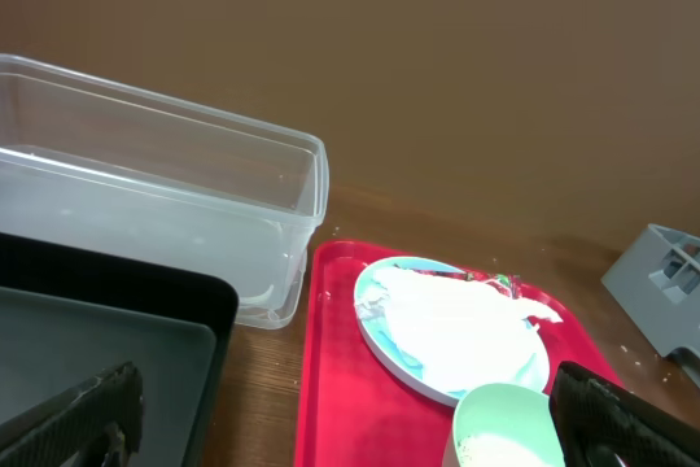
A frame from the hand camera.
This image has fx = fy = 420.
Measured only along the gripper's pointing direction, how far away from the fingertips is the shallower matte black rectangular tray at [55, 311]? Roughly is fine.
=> 17 cm
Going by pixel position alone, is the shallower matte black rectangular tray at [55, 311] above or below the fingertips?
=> Above
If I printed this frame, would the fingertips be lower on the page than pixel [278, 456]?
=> No
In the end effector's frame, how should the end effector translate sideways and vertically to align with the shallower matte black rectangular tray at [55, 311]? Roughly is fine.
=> Left: 21 cm / down: 10 cm
